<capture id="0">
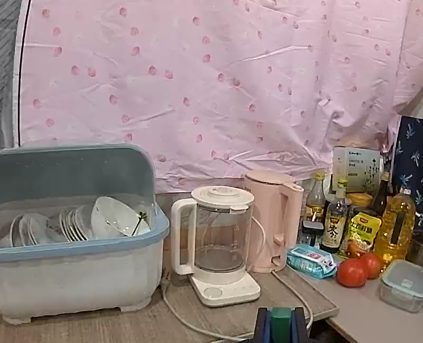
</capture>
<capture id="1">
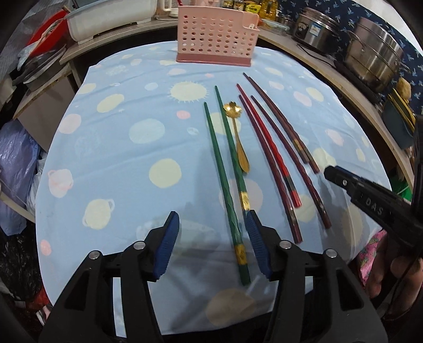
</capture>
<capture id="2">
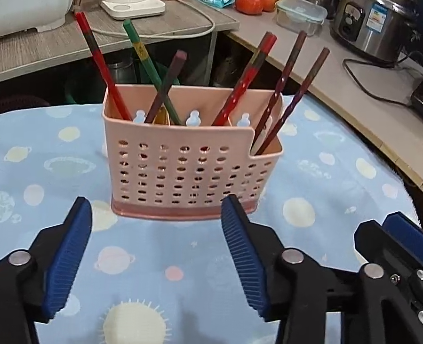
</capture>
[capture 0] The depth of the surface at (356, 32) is 965 mm.
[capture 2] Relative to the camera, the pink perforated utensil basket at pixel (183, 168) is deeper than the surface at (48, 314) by 228 mm.
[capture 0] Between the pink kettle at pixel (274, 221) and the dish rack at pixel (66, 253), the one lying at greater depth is the pink kettle.
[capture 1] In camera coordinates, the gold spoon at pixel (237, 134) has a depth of 211 mm.
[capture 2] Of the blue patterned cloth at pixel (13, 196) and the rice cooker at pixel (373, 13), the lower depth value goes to the blue patterned cloth.
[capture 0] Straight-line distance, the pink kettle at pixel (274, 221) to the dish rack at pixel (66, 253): 488 mm.
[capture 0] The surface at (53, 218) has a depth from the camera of 700 mm.
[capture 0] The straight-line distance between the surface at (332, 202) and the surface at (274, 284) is 417 mm.
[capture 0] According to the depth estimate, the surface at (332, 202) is 1045 mm from the camera.
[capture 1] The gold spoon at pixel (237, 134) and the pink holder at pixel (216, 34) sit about 256 mm from each other.
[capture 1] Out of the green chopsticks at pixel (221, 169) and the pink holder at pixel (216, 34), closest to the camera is the green chopsticks.
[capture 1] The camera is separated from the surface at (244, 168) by 179 mm.
